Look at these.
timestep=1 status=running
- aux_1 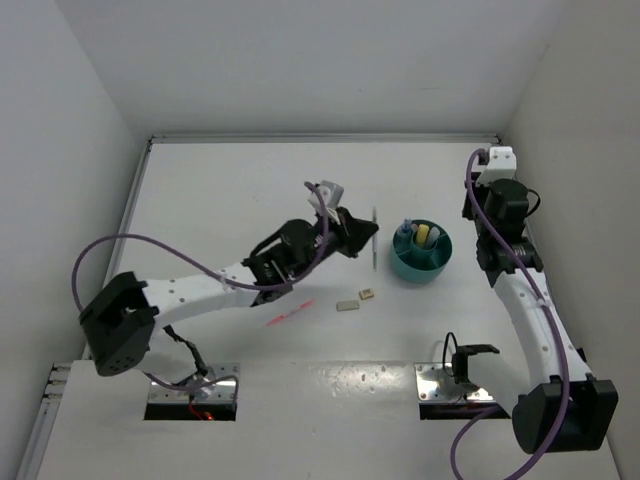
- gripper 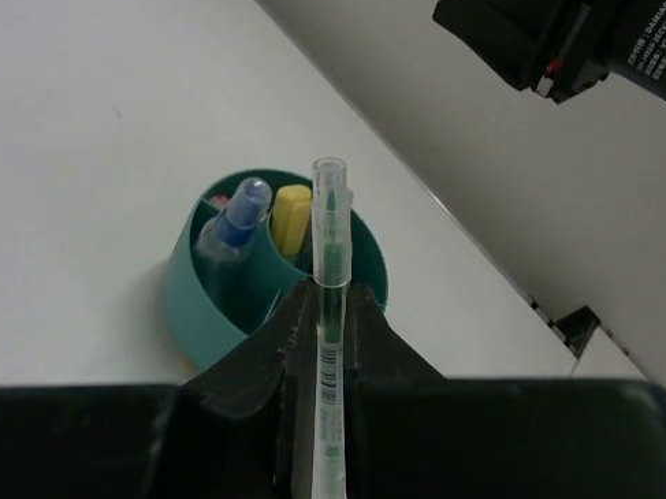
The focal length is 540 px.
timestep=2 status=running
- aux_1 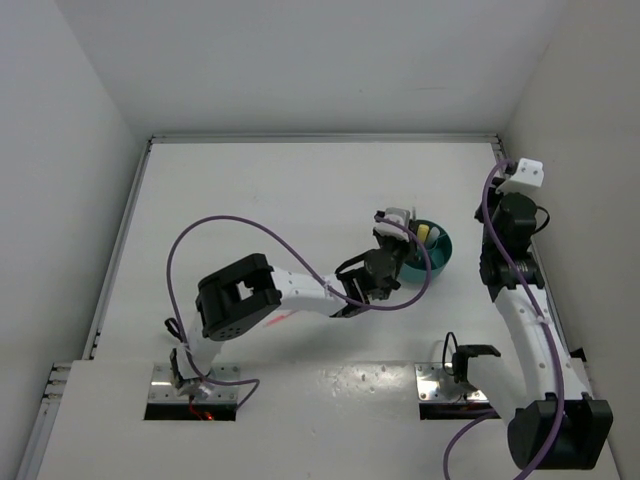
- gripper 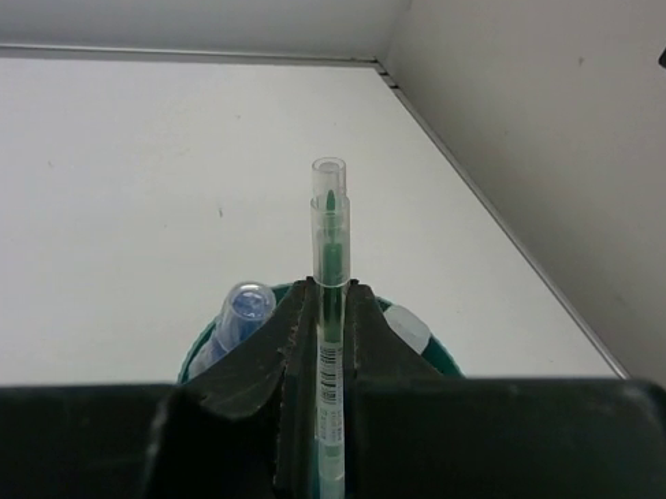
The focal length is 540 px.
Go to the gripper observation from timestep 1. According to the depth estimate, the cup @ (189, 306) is 33.6cm from the camera.
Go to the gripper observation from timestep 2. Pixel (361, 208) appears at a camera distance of 49.4cm.
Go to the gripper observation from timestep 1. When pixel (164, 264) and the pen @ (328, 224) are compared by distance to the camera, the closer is the pen @ (328, 224).
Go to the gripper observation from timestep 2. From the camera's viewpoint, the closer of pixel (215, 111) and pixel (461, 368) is pixel (461, 368).
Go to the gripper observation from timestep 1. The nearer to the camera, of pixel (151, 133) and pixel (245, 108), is pixel (151, 133).
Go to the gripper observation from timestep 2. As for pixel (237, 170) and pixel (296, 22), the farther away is pixel (296, 22).
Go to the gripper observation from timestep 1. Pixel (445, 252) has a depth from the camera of 59.6cm.
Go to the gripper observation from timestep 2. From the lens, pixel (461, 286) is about 46.4cm away.
